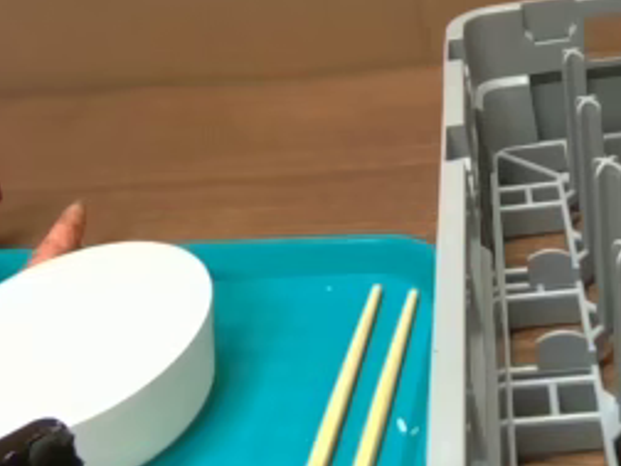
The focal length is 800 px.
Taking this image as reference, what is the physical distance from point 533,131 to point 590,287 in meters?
0.12

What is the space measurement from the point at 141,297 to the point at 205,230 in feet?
0.38

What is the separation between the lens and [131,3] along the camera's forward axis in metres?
0.67

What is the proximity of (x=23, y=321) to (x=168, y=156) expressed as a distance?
0.725 ft

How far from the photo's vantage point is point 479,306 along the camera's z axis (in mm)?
260

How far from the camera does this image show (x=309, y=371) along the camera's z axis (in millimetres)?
366

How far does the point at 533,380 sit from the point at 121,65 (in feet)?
1.66

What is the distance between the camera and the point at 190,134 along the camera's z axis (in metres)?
0.61

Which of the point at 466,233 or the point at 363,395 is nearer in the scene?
the point at 466,233

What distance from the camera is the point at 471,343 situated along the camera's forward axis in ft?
0.75

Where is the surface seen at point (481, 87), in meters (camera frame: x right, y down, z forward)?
(0.094, -0.080, 0.427)

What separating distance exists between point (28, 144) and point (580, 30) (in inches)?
17.46

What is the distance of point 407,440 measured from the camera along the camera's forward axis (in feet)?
1.04

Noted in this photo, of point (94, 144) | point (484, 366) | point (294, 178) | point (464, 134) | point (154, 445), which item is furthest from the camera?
point (94, 144)

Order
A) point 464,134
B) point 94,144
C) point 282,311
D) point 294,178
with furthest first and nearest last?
point 94,144 > point 294,178 > point 282,311 > point 464,134

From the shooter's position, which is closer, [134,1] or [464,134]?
[464,134]

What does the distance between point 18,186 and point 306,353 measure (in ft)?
1.04

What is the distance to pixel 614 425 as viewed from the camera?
27.9 cm

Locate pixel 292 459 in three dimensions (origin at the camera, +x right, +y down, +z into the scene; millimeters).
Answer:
(-5, 88, 327)

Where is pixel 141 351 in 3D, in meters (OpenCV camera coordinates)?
(-0.065, 0.047, 0.343)

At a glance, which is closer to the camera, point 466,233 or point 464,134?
point 466,233

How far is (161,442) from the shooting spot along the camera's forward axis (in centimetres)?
33.6

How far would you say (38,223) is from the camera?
0.55 metres
